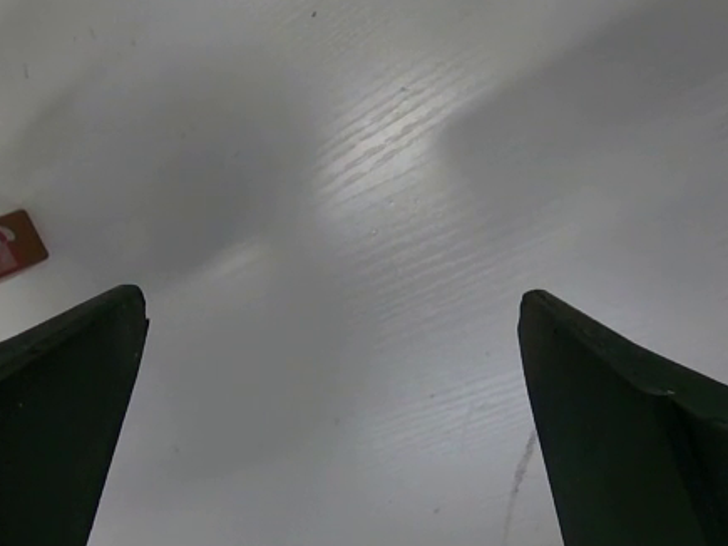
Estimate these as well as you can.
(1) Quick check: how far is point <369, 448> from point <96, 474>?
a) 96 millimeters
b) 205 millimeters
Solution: b) 205 millimeters
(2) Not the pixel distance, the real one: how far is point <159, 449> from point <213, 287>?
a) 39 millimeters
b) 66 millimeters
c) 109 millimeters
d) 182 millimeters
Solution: c) 109 millimeters
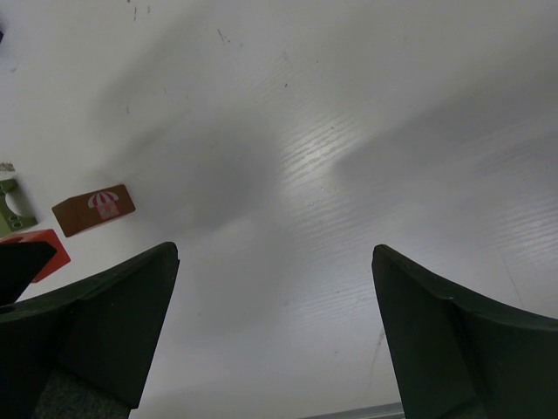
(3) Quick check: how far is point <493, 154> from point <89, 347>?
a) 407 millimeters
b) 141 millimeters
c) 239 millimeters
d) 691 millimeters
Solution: c) 239 millimeters
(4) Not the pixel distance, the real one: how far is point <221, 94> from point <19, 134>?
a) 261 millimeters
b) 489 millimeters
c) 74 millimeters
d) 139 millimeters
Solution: a) 261 millimeters
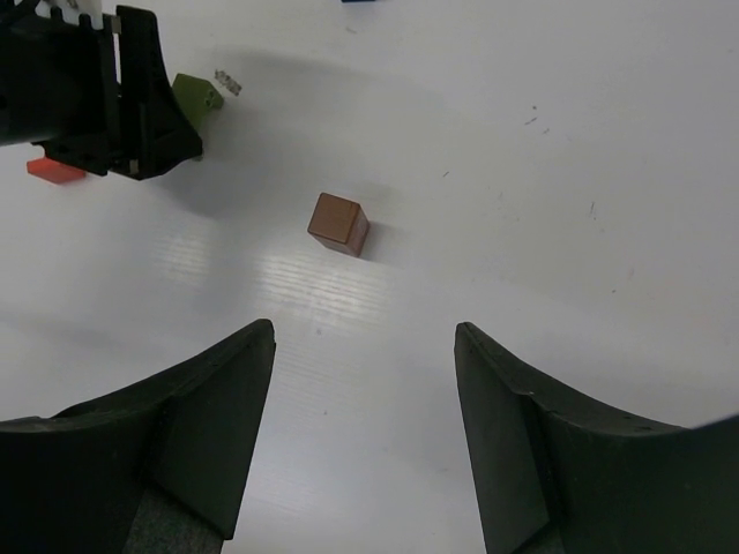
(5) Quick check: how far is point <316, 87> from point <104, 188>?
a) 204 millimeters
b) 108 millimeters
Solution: a) 204 millimeters
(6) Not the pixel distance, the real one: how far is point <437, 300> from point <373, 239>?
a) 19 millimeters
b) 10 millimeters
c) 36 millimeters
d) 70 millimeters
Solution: d) 70 millimeters
